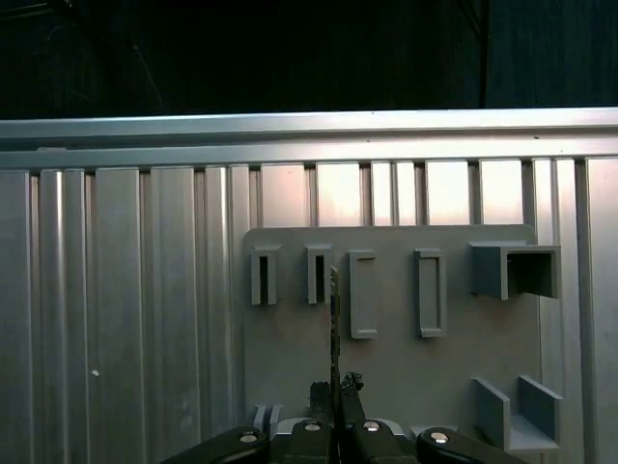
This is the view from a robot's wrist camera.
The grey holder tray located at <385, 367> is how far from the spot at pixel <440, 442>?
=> A string stretched from the spot at pixel <440, 442> to the grey holder tray located at <385, 367> would measure 160 millimeters.
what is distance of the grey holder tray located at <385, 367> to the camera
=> In this image, the depth of the grey holder tray located at <385, 367> is roughly 265 millimeters.
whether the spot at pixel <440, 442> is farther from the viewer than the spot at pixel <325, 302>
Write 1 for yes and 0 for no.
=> 0
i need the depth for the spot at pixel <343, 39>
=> The distance from the camera to the spot at pixel <343, 39> comes out to 1037 millimeters.
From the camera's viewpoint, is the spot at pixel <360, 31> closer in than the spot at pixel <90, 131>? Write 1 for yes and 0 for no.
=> 0
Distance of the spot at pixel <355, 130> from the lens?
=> The spot at pixel <355, 130> lies at roughly 271 millimeters from the camera.
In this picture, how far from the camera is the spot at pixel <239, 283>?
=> The spot at pixel <239, 283> lies at roughly 268 millimeters from the camera.
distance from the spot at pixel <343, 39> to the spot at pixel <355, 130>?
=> The spot at pixel <343, 39> and the spot at pixel <355, 130> sit about 898 millimeters from each other.
